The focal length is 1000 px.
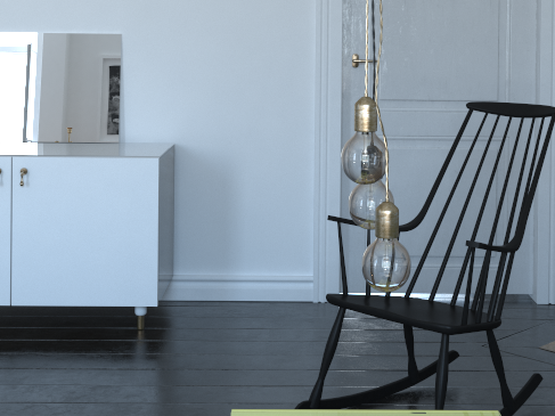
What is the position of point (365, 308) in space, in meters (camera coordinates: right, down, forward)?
(0.27, 0.31, 3.21)

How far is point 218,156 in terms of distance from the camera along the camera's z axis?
4713 mm

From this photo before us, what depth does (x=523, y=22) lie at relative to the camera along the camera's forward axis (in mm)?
4633

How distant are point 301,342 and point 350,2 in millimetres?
1574

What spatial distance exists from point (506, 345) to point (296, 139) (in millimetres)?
1319

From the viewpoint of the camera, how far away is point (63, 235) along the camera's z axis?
4.21 m

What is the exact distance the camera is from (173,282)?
481cm

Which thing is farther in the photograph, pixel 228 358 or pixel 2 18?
pixel 2 18

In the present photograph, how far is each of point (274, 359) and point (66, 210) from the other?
1046 mm

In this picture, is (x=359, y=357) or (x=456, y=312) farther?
(x=359, y=357)

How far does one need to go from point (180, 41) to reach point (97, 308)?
126 cm

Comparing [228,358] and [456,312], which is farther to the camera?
[228,358]

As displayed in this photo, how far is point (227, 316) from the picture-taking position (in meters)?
4.56

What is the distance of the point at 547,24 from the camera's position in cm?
456

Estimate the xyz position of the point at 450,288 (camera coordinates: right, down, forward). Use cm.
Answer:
(82, 38, 485)

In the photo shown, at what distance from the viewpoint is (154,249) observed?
4.22m

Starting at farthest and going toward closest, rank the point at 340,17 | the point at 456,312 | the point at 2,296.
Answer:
the point at 340,17
the point at 2,296
the point at 456,312

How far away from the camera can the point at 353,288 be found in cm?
486

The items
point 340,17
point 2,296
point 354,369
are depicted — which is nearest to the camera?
point 354,369

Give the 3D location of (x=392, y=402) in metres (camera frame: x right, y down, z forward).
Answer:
(0.39, 0.65, 3.53)

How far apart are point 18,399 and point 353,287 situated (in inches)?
71.2

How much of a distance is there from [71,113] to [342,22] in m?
1.32

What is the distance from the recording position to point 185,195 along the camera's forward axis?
4.75m
